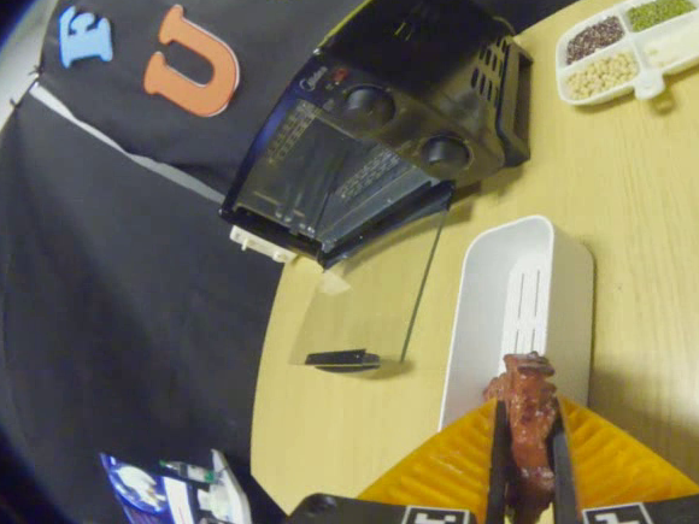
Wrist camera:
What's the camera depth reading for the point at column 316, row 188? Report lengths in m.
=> It's roughly 0.560 m from the lens.
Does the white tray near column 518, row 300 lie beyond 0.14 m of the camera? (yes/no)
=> yes
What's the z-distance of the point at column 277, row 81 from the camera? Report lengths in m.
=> I'd say 0.726 m.
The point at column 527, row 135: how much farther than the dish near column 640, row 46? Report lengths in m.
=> Something like 0.112 m.
